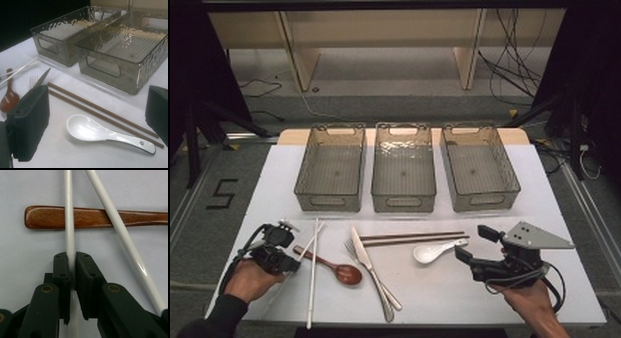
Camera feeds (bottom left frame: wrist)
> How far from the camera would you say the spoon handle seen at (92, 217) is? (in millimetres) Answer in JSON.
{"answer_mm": 107}
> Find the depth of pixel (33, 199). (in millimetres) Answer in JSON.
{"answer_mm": 102}
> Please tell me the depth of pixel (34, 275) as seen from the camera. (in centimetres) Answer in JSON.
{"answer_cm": 10.4}
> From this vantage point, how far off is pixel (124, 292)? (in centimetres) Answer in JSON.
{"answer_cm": 6.8}
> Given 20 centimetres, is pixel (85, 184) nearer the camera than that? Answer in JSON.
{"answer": true}
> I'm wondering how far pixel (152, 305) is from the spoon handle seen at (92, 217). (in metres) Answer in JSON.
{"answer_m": 0.075}
